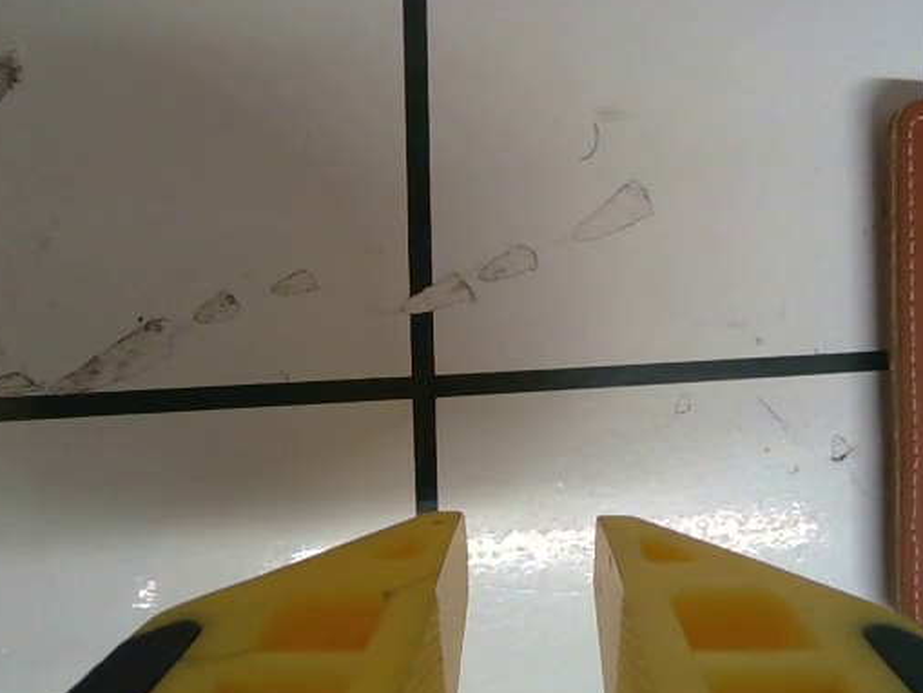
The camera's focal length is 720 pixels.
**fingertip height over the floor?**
35 millimeters

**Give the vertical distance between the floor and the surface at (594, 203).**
0 millimeters

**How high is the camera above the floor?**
123 millimeters

